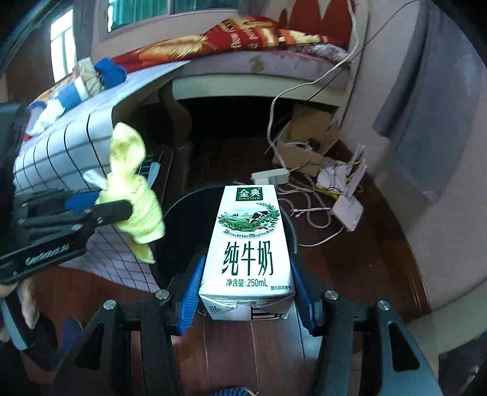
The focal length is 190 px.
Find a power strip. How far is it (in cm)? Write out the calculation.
Pixel: (269, 177)
Opposite edges: (252, 181), (289, 175)
Span in pixels = √((289 − 252)² + (181 − 175)²) = 37 px
Actual span ≈ 13.7 cm
Depth = focal length × actual span / span in pixels = 190 × 13.7 / 37 = 70.4 cm
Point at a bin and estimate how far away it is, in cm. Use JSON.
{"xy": [176, 210], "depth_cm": 32.9}
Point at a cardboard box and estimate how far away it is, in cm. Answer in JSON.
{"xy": [307, 143], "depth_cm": 84.7}
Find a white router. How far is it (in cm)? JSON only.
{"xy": [348, 210], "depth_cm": 59.8}
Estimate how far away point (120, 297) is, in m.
0.41
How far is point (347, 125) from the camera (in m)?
0.77
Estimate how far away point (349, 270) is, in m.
0.50
